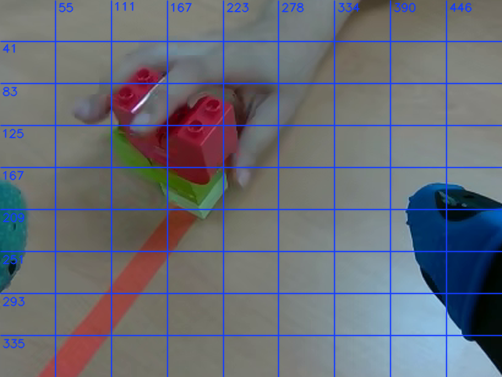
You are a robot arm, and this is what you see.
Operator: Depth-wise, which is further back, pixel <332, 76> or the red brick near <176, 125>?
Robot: Pixel <332, 76>, it's more distant.
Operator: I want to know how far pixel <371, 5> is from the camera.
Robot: I'd say 17.6 in.
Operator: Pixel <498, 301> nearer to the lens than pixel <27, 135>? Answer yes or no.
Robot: Yes
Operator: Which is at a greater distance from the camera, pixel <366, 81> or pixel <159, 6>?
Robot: I think pixel <159, 6>.
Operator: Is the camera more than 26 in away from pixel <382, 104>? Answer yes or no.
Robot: No
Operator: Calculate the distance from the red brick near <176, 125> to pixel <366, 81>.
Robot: The distance is about 7.7 in.
